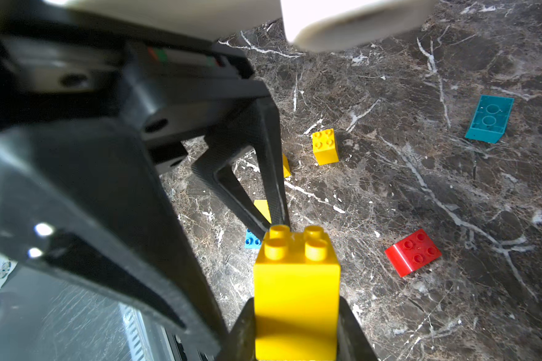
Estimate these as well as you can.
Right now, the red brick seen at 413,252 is 19.3 cm from the gripper tips.
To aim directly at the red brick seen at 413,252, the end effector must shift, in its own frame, down.
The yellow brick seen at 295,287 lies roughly 2.6 cm from the fingertips.
